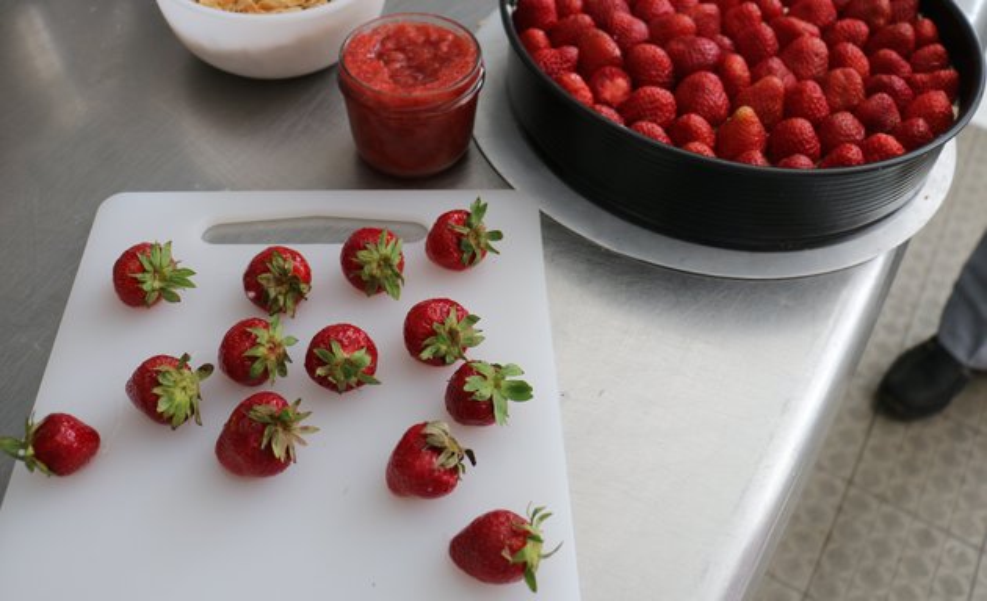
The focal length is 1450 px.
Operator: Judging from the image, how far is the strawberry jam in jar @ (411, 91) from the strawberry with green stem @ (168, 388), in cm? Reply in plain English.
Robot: distance from the strawberry jam in jar @ (411, 91) to the strawberry with green stem @ (168, 388) is roughly 21.2 cm
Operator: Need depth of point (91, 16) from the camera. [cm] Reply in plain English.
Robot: Point (91, 16) appears at a camera distance of 92.0 cm.
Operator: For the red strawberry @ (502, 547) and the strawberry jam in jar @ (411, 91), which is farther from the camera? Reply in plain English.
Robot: Of the red strawberry @ (502, 547) and the strawberry jam in jar @ (411, 91), the one sitting further away is the strawberry jam in jar.
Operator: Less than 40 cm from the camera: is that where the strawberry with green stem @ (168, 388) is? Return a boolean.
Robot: False
